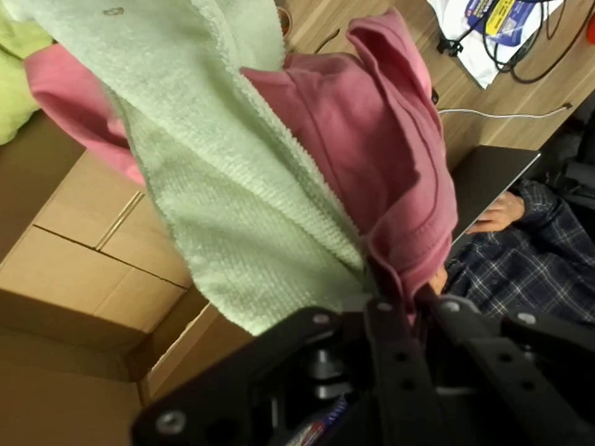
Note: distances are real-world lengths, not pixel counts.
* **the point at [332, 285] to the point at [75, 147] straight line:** 0.297 m
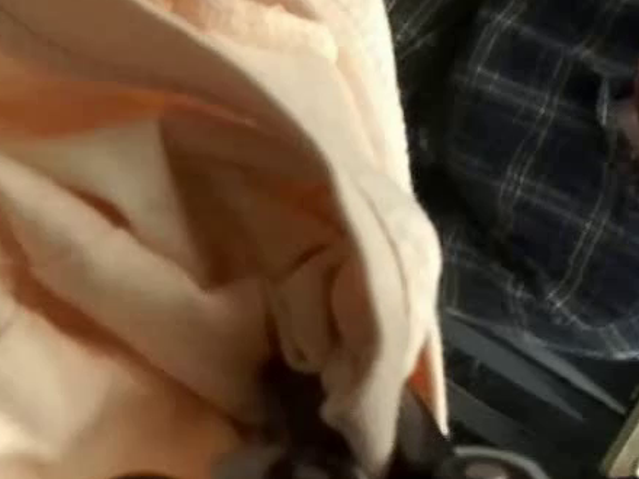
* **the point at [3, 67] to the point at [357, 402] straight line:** 0.070 m
